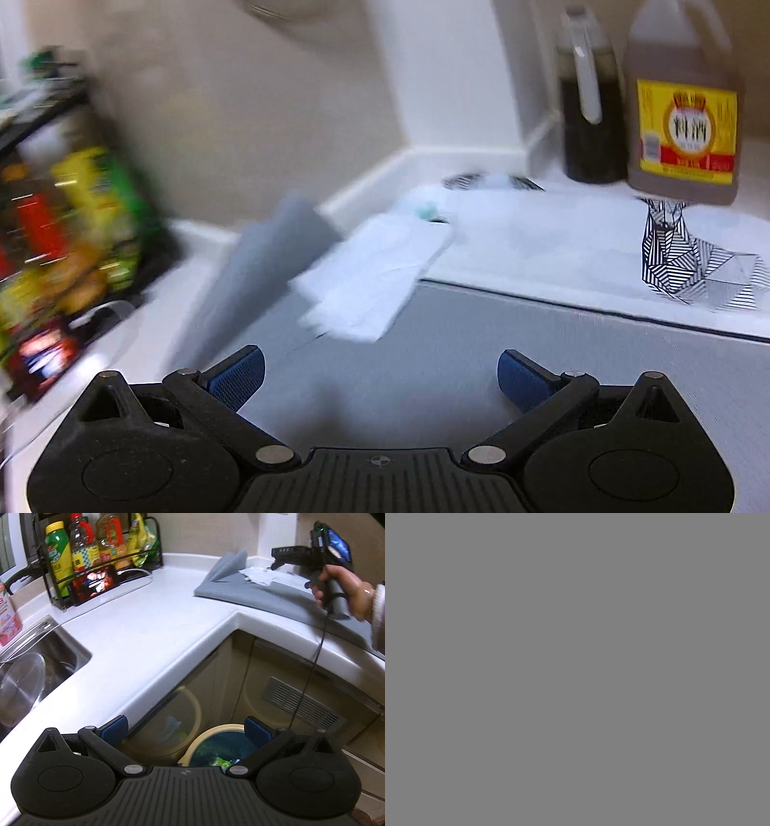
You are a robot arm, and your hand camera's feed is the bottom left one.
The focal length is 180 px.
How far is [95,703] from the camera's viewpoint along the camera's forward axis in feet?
0.60

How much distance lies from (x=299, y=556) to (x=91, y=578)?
20.48 inches

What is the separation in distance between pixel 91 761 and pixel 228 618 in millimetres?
297

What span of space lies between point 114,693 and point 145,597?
11.20 inches

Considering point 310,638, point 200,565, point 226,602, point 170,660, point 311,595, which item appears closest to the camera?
point 170,660

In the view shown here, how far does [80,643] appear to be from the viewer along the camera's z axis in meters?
0.27

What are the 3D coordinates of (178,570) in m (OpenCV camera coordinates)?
(-0.033, -0.368, 0.563)

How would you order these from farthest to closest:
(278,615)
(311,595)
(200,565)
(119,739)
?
1. (200,565)
2. (311,595)
3. (278,615)
4. (119,739)

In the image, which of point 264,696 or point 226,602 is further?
point 264,696

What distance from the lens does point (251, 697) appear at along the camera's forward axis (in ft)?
1.53

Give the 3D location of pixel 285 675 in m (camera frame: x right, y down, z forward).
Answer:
(0.211, 0.004, 0.352)

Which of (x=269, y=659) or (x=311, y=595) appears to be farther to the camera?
(x=311, y=595)

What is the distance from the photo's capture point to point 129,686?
201mm

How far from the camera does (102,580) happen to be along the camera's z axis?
43.7cm

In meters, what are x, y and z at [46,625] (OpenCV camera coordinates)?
(-0.401, -0.138, 0.379)

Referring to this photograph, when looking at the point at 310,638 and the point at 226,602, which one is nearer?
the point at 310,638

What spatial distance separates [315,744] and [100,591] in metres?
0.57

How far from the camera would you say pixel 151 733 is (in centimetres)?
26.8

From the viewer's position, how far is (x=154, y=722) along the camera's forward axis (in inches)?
10.30

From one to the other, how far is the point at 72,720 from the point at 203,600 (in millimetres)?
320

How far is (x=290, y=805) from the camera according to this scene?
3.7cm

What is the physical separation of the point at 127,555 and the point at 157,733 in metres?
0.54

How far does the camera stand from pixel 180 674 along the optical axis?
9.48 inches
